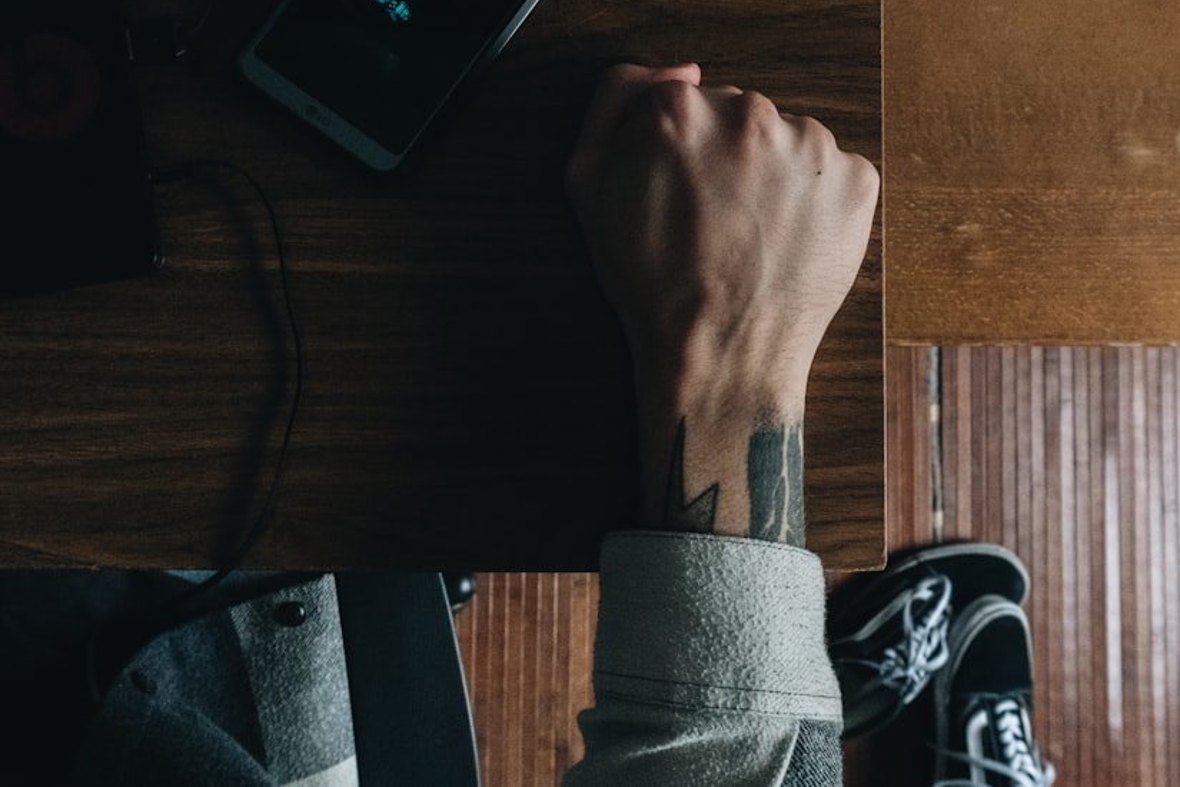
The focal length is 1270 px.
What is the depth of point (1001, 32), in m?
0.685
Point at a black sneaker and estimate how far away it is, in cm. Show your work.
Position in the image: (910, 624)
Opposite edges: (841, 693), (999, 545)
Size in the image = √((999 - 841)² + (693 - 545)²) = 216 px
Actual size ≈ 20.0 cm
Depth = focal length × actual size / size in the image = 1270 × 20.0 / 216 = 117.6 cm
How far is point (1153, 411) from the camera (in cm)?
120.9
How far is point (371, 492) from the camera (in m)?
0.530
